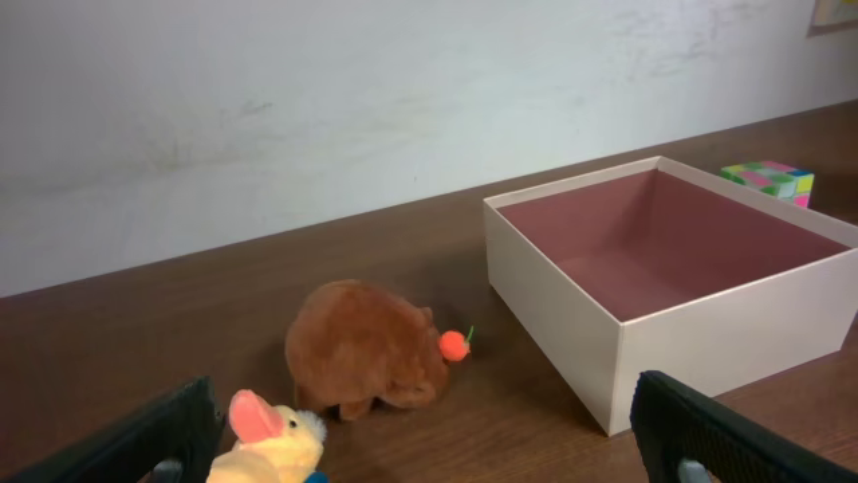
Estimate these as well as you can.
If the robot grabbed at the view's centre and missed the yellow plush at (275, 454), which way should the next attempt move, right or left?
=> left
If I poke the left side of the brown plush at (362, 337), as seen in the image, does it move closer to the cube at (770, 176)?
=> yes
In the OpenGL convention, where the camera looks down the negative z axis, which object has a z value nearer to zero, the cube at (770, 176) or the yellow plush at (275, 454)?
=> the yellow plush
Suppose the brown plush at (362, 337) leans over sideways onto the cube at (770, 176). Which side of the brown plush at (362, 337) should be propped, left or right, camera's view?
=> right
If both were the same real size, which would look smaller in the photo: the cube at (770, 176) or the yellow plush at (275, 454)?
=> the cube
